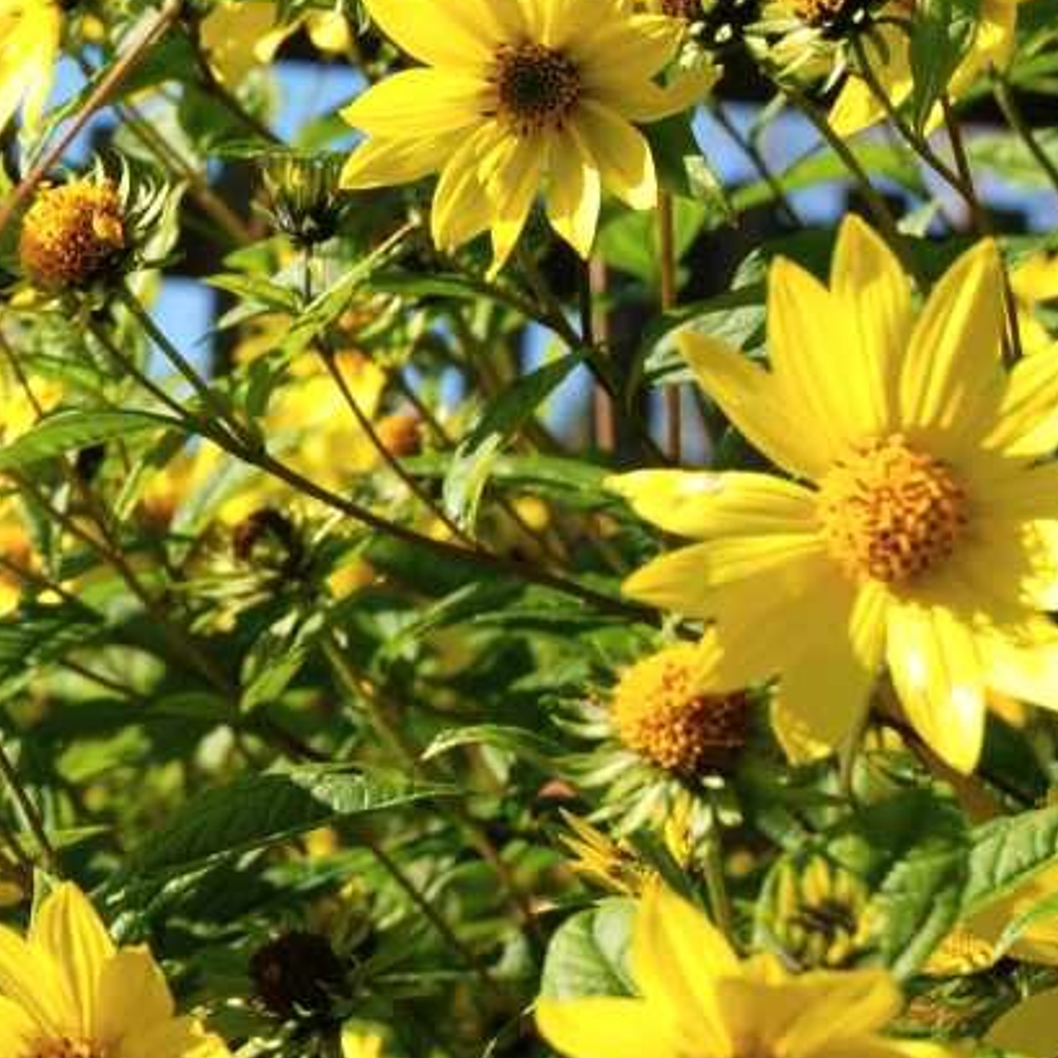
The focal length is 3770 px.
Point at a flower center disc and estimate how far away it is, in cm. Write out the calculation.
Location: (891, 513)
Endpoints: (821, 531), (963, 492)
Size in the image = √((963 - 821)² + (531 - 492)²) = 147 px
Physical size ≈ 1.8 cm
Distance = focal length × physical size / size in the image = 3770 × 1.8 / 147 = 46.2 cm
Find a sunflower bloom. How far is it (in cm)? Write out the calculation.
Location: (896, 503)
Endpoints: (860, 223), (948, 761)
Size in the image = √((948 - 860)² + (761 - 223)²) = 545 px
Physical size ≈ 6.7 cm
Distance = focal length × physical size / size in the image = 3770 × 6.7 / 545 = 46.3 cm
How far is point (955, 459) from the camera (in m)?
0.469
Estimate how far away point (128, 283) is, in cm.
59.7
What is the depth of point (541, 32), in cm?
54.7
